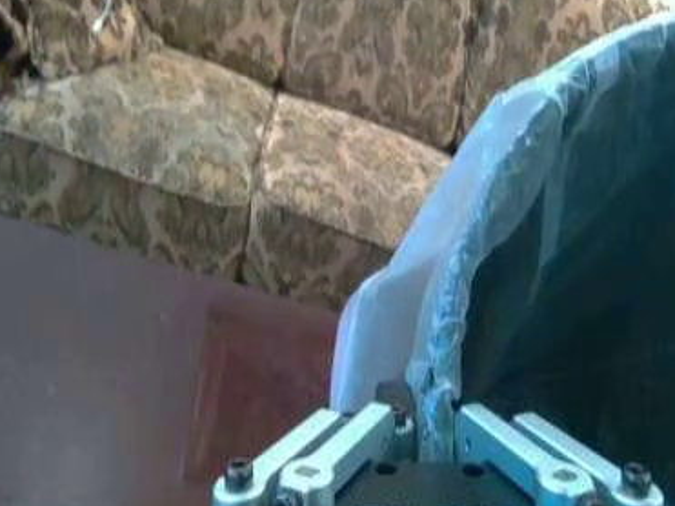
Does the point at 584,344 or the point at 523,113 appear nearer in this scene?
the point at 523,113

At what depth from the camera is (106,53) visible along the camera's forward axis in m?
1.352

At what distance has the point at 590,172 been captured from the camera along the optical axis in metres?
0.247

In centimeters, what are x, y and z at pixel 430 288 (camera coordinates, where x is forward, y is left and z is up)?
(21.1, -3.3, -0.9)

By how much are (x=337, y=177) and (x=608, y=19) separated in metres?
1.005

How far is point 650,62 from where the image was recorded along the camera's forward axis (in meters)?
0.234

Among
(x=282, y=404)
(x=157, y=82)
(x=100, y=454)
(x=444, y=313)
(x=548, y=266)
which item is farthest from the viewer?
(x=157, y=82)

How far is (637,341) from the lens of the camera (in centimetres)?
30.4

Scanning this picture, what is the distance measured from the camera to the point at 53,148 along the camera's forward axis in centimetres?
113.8

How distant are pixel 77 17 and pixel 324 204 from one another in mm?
614

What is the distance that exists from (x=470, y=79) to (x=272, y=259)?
0.834 metres

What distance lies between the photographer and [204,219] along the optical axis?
3.877ft

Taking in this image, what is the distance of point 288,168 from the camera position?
1275mm

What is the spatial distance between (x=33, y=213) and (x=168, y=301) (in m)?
0.562

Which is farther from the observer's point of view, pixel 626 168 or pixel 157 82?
pixel 157 82

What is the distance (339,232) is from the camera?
1.190 metres

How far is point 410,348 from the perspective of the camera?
222mm

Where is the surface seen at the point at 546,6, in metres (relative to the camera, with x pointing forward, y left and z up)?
(1.672, -0.618, 0.549)

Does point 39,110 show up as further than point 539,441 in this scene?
Yes

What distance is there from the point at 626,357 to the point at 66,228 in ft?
3.606

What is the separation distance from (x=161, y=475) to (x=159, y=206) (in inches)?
26.77

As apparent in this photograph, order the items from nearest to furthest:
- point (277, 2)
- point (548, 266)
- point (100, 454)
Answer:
point (548, 266), point (100, 454), point (277, 2)

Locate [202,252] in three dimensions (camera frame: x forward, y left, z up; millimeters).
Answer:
(1199, 266, 5)
